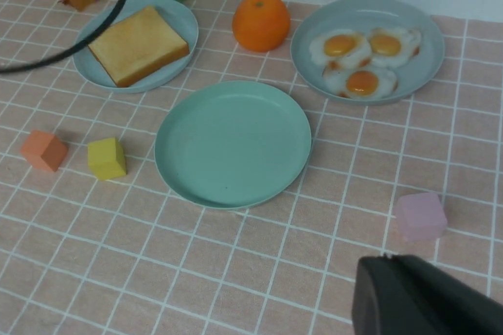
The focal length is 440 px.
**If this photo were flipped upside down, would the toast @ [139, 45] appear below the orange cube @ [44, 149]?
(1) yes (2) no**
(1) yes

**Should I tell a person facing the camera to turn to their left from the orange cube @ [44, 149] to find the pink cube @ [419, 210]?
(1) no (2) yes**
(2) yes

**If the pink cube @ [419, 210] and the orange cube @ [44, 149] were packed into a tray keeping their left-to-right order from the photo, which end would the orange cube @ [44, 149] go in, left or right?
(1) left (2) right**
(1) left

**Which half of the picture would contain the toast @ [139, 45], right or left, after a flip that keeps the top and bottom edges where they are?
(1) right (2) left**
(1) right

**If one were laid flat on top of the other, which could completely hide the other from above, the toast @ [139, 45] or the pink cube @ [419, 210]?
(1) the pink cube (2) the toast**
(2) the toast

